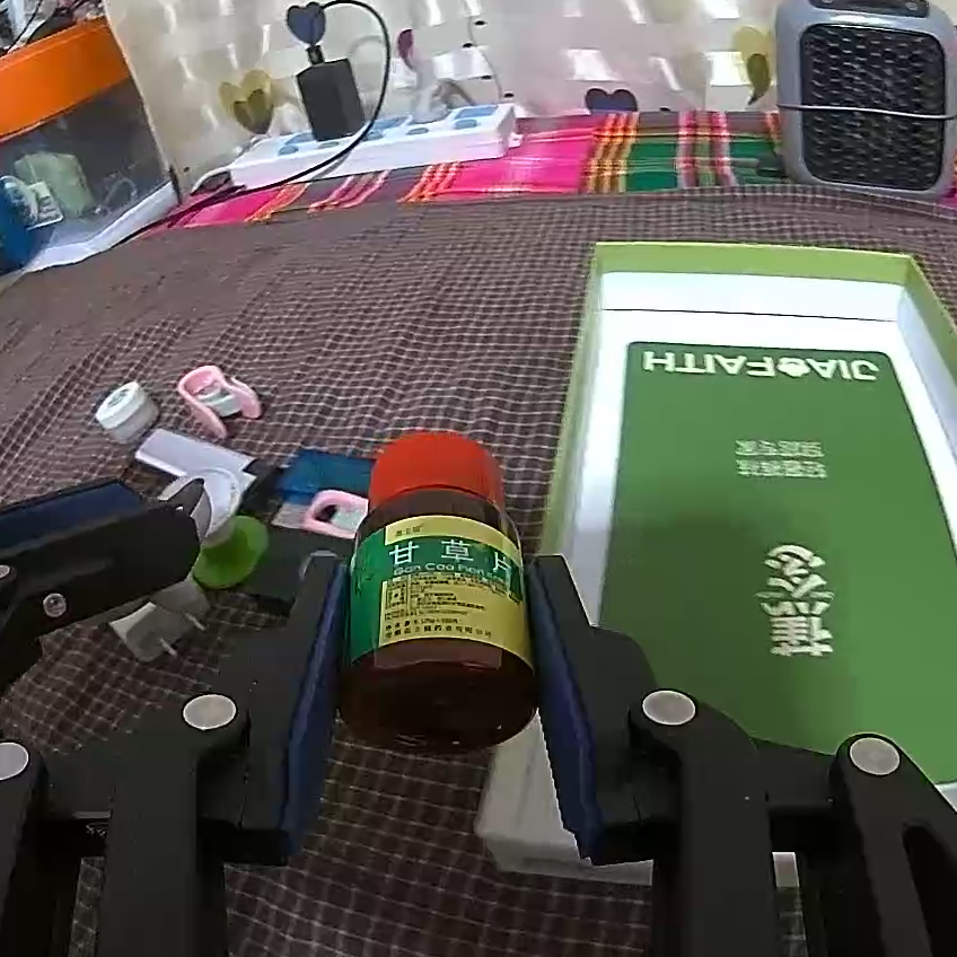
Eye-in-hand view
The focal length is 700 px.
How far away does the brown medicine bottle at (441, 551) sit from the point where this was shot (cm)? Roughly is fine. 11
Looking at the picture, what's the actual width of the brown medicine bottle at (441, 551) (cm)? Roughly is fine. 3
